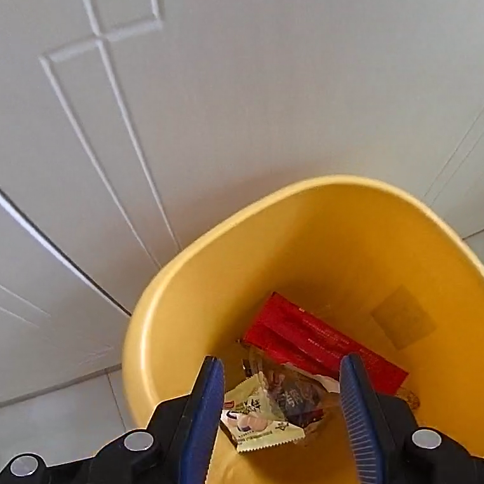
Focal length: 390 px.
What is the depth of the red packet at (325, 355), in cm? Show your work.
Actual size ≈ 4.4 cm
Opposite edges: (314, 375), (339, 332)
Apparent size = √((339 − 314)² + (375 − 332)²) = 50 px
Depth = focal length × actual size / apparent size = 390 × 4.4 / 50 = 34.3 cm
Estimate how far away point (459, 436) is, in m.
0.227
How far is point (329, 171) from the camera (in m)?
0.285
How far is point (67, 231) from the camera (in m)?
0.226
